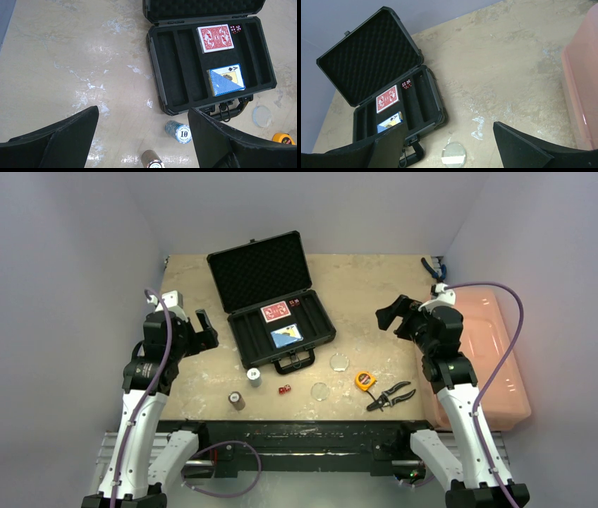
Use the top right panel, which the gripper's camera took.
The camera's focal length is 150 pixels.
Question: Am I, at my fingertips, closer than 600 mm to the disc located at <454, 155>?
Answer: yes

